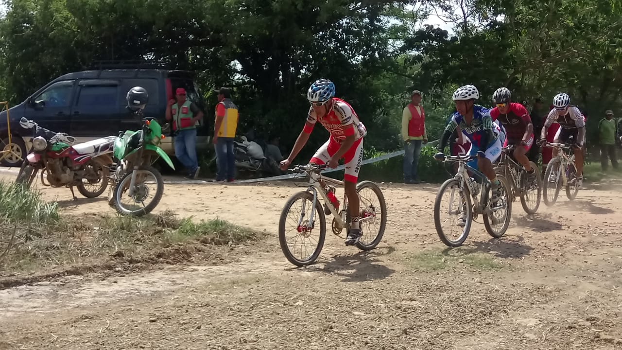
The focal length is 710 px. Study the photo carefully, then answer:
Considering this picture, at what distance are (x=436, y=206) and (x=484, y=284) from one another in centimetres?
137

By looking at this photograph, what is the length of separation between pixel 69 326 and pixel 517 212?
7356 mm

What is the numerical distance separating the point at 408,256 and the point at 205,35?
34.2 feet

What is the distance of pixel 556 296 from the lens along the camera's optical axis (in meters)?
5.85

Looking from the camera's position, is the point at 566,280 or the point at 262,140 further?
the point at 262,140

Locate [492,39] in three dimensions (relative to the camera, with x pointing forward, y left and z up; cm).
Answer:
(1648, -420, 313)

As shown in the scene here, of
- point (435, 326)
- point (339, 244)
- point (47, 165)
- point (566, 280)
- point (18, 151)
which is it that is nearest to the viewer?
point (435, 326)

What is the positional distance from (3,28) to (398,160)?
9802 millimetres

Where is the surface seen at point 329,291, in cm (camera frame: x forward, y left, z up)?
(580, -15, -95)

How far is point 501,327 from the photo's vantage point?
5012 millimetres

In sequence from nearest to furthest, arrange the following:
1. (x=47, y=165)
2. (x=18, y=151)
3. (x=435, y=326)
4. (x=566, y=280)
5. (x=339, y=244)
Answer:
1. (x=435, y=326)
2. (x=566, y=280)
3. (x=339, y=244)
4. (x=47, y=165)
5. (x=18, y=151)

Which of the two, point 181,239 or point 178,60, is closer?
point 181,239

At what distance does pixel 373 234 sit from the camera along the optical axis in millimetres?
7652

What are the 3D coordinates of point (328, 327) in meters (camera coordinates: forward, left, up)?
(4.88, -0.12, -1.04)

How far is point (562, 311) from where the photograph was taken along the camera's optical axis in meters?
5.43

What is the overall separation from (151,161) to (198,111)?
4.46 meters

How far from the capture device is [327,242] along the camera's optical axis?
7.89 meters

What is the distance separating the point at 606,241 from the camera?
8344 millimetres

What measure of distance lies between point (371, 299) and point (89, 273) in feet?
8.42

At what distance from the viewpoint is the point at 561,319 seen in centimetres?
522

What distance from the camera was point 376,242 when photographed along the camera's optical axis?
25.0ft

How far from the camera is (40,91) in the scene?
14.3 metres

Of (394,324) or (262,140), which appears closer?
(394,324)
